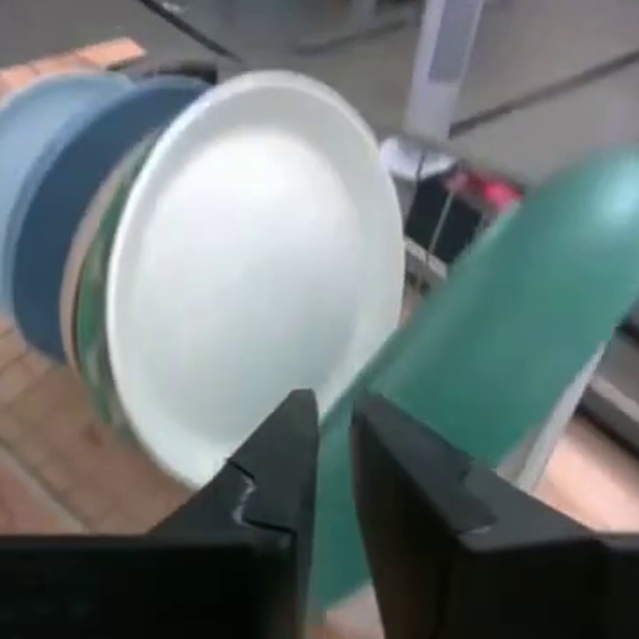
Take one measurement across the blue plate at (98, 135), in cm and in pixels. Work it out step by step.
Real size: about 14.3 cm
Edges: (16, 322), (143, 80)
Size in the image = sqrt((143 - 16)^2 + (322 - 80)^2) = 273 px
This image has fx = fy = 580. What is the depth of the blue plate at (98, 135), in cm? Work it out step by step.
Depth = focal length * real size / size in the image = 580 * 14.3 / 273 = 30.4 cm
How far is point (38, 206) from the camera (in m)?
0.279
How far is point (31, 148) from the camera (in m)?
0.313
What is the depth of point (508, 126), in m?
2.321
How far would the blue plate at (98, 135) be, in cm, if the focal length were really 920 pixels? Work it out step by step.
Depth = focal length * real size / size in the image = 920 * 14.3 / 273 = 48.2 cm
